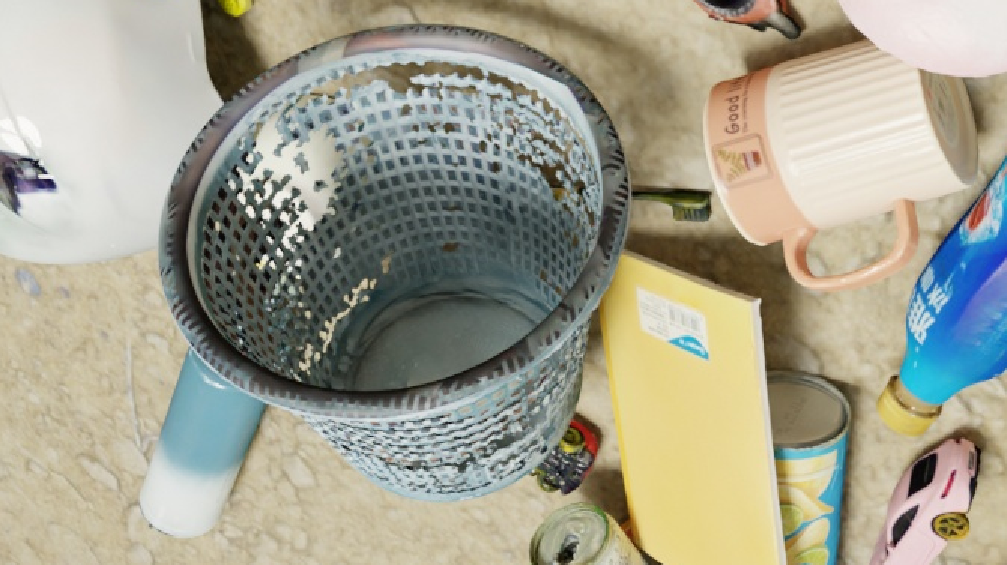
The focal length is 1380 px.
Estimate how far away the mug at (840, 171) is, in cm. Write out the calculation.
Edge pixels: (708, 164), (979, 164)
True size parallel to the image plane ≈ 12.7 cm
Apparent size = 979 − 708 = 271 px
Distance from the camera = focal length × true size ÷ apparent size = 1380 × 12.7 ÷ 271 = 64.7 cm
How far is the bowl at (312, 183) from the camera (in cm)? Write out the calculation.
Edge pixels: (283, 108), (283, 243)
True size parallel to the image plane ≈ 8.1 cm
Apparent size = 243 − 108 = 135 px
Distance from the camera = focal length × true size ÷ apparent size = 1380 × 8.1 ÷ 135 = 82.8 cm
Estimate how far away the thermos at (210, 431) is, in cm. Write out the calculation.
Edge pixels: (223, 376), (160, 533)
True size parallel to the image plane ≈ 11.8 cm
Apparent size = √((223 − 160)² + (533 − 376)²) = 169 px
Distance from the camera = focal length × true size ÷ apparent size = 1380 × 11.8 ÷ 169 = 96.4 cm
